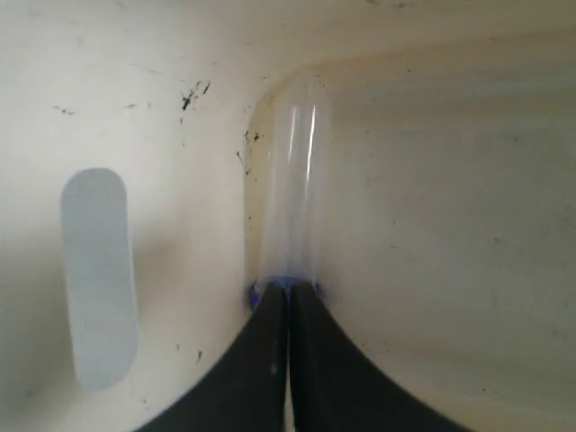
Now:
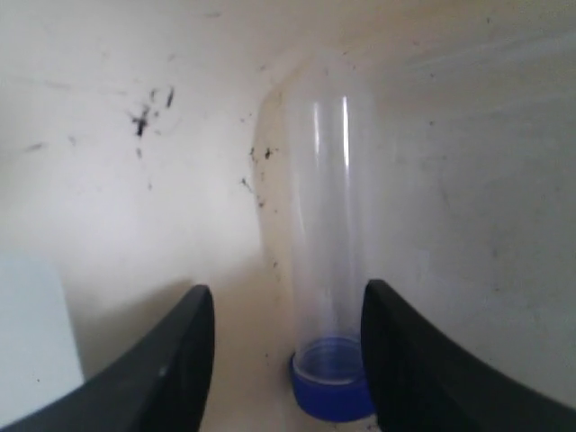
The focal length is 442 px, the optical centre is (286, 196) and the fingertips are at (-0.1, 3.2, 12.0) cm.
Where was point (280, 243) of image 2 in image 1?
[255, 203]
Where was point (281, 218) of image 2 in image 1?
[258, 185]
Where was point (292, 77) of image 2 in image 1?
[282, 86]
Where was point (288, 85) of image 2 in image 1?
[279, 91]
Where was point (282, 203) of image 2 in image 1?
[260, 175]
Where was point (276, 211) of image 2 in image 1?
[256, 179]
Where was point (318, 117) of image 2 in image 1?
[295, 117]
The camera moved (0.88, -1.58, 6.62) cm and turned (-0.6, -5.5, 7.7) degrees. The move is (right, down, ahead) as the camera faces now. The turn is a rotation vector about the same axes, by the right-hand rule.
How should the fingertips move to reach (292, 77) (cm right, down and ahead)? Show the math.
Match in image 1: (282, 86)
Lens distortion: small, but the shift is too small to rely on once the turn is undone
Estimated depth ≈ 14.0 cm
Right of the camera = (x − centre x) × depth / focal length = (292 − 286) × 14.0 / 442 = 0.2 cm
Down from the camera = (y − centre y) × depth / focal length = (77 − 196) × 14.0 / 442 = -3.8 cm
Offset = (right, down, depth) − fingertips = (0.2, -3.8, 14.0) − (-0.1, 3.2, 12.0) = (0.3, -7.0, 2.0) cm
Between the fingers? no
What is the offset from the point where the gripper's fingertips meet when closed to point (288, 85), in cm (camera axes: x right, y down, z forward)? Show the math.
Match in image 1: (279, 91)
Lens distortion: small
Without the rotation = (279, 91) rotated by (0.6, 5.5, -7.7) degrees = (307, 85)
Parallax in x = 307 − 288 = 19 px
Pixels from centre = 307 − 286 = 21 px
Depth = (focal length × move right − pixels from centre × move ahead) / parallax = (442 × 0.88 − 21 × 6.62) / 19 = (388.96 − 139.02) / 19 = 249.94 / 19 = 13.2 cm
Right of the camera = (x − centre x) × depth / focal length = (288 − 286) × 13.2 / 442 = 0.1 cm
Down from the camera = (y − centre y) × depth / focal length = (85 − 196) × 13.2 / 442 = -3.3 cm
Offset = (right, down, depth) − fingertips = (0.1, -3.3, 13.2) − (-0.1, 3.2, 12.0) = (0.2, -6.5, 1.2) cm
Between the fingers? no
